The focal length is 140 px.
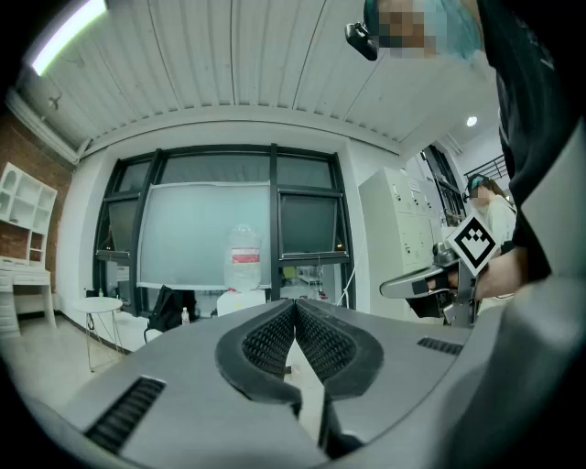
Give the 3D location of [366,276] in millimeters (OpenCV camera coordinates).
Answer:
(812, 482, 1410)

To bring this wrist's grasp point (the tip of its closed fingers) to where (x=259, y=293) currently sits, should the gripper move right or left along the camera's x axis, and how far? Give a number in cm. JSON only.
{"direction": "left", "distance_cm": 26.1}

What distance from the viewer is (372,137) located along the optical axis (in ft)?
6.292

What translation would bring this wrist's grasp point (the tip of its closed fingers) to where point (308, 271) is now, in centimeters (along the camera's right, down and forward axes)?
(17.0, 44.4, 163.5)

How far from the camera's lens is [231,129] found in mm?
1489

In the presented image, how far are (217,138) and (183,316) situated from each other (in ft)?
7.509

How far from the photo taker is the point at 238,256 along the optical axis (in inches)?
35.04

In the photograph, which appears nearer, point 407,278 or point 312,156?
point 407,278

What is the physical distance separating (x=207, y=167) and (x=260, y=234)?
156.2 cm

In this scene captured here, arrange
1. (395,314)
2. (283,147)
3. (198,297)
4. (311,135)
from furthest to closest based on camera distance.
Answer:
(283,147) → (311,135) → (198,297) → (395,314)

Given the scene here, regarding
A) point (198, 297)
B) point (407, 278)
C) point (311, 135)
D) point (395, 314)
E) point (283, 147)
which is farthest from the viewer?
point (283, 147)

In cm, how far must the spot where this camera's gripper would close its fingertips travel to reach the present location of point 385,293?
15.9

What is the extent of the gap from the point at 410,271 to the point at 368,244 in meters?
0.542

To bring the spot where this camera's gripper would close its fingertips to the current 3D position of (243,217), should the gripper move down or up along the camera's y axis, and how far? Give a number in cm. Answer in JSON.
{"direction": "up", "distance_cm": 24.7}

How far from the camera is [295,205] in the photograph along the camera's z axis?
1.814m

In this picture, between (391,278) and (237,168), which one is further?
(237,168)

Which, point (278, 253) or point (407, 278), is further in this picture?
point (278, 253)

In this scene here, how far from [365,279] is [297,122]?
2212 millimetres

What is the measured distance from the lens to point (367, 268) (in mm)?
1408

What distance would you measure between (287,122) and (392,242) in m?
1.931

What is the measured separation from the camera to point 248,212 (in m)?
1.644

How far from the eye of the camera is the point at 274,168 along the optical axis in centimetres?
173.7

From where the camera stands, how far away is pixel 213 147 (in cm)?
168.4

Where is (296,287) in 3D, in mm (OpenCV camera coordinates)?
(23, 684, 1680)

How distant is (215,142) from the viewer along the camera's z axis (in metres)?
1.652

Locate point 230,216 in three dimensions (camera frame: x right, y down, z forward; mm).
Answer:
(-782, -205, 1586)

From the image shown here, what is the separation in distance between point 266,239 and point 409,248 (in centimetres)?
149.9
